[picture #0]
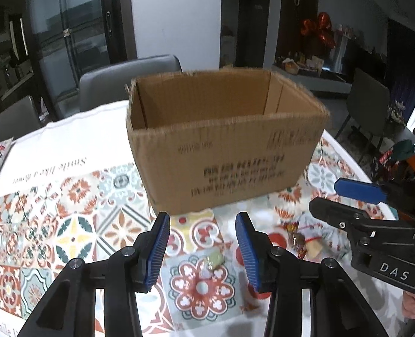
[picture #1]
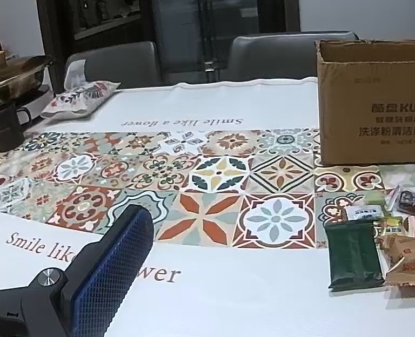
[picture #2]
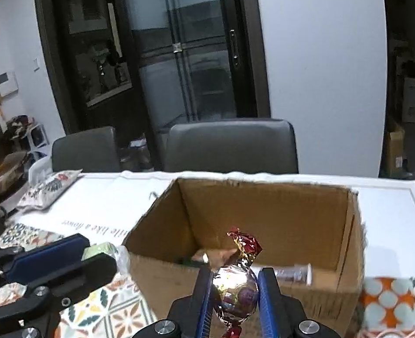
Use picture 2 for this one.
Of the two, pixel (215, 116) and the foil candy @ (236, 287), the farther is pixel (215, 116).
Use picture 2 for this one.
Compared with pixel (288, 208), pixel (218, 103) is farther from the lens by 48.3 in.
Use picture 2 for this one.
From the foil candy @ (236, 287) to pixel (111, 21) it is 148.8 in.
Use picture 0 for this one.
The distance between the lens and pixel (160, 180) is 7.4 in.
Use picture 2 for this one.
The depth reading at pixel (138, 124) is 109.7 in.
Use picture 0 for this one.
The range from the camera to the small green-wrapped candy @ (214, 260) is 8.3 in.
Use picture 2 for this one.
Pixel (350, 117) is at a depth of 46.9 in.
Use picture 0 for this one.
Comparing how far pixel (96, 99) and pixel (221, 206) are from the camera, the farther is pixel (96, 99).
